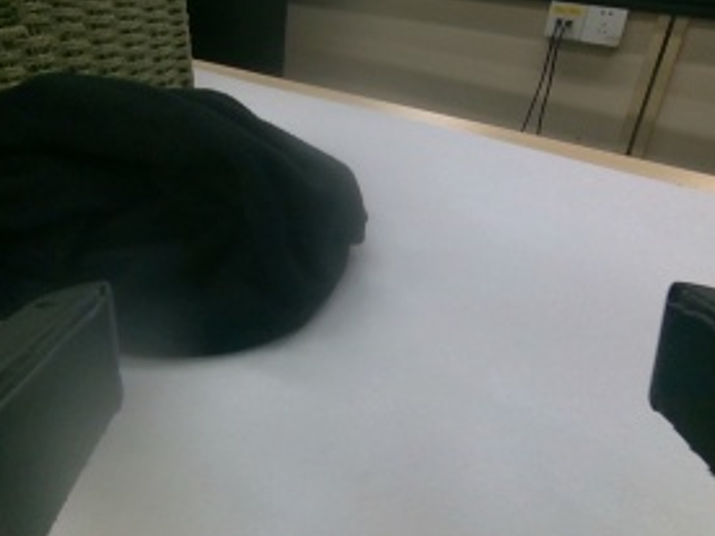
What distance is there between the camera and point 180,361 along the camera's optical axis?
0.213m

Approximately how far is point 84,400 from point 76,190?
16.5 centimetres

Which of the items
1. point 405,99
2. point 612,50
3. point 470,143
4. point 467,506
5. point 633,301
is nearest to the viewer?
point 467,506

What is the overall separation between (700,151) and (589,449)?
1414 millimetres

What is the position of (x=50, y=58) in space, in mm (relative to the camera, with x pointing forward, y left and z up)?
(389, 220, 150)

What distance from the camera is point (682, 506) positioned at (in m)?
0.176

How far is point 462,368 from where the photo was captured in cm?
22.1

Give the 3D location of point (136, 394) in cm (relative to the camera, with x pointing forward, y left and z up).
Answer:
(19.7, 7.9, -4.5)

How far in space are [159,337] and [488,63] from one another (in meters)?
1.445

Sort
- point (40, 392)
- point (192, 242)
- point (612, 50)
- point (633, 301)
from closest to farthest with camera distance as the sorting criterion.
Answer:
point (40, 392)
point (192, 242)
point (633, 301)
point (612, 50)

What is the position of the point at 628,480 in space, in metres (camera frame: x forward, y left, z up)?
(0.182, -0.086, -0.067)

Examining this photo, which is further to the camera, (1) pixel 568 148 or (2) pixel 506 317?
(1) pixel 568 148

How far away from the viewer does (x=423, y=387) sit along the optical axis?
21.1 cm

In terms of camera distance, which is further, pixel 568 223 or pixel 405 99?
pixel 405 99

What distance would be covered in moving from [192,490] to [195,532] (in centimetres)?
1.3

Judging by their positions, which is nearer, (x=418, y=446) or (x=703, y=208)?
(x=418, y=446)

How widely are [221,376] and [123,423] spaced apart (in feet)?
0.123

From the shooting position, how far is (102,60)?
1.394ft

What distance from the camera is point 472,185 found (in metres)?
0.372

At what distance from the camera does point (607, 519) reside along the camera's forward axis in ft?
0.557

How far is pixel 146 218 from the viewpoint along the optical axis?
224 mm

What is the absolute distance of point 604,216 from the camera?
34.4 centimetres

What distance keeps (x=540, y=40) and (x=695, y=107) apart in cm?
38.8
